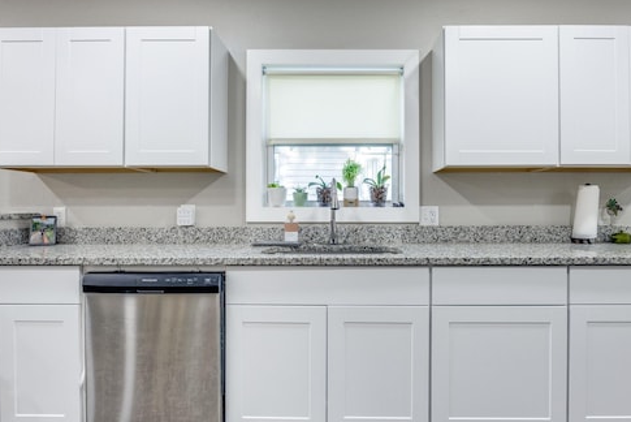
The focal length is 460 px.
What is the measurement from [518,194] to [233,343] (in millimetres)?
1766

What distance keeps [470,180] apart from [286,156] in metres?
1.08

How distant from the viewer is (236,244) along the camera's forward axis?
2636mm

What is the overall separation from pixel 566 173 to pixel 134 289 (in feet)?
7.76

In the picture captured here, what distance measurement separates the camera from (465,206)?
2631mm

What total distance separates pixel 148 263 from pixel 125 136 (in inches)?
28.2

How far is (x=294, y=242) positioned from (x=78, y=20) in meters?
1.80

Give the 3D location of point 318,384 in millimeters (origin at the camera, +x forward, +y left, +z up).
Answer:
(2019, -12, -760)

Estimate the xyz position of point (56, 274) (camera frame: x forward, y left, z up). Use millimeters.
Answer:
(2043, 1133, -277)

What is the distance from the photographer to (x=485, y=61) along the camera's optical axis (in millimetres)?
2273

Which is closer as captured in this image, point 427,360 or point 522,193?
point 427,360

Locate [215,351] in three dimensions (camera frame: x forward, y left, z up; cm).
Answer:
(198, 43, -60)

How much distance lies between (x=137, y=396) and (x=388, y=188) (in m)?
1.69

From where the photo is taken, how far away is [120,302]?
198 cm

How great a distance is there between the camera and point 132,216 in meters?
2.68

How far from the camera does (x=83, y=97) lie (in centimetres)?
231

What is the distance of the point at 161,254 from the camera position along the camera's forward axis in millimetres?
2107

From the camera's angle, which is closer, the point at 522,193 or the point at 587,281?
the point at 587,281

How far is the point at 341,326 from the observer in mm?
2014

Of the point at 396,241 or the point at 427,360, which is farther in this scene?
the point at 396,241

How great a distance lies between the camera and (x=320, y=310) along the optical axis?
6.61 ft
